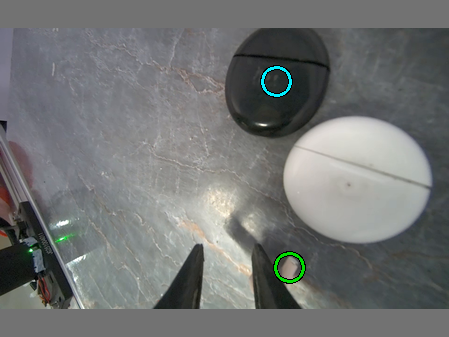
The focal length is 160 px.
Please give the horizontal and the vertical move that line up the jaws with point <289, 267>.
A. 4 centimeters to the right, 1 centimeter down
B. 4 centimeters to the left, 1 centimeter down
A
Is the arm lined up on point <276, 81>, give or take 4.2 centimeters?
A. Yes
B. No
B
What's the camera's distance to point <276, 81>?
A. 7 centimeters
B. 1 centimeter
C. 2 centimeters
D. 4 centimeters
A
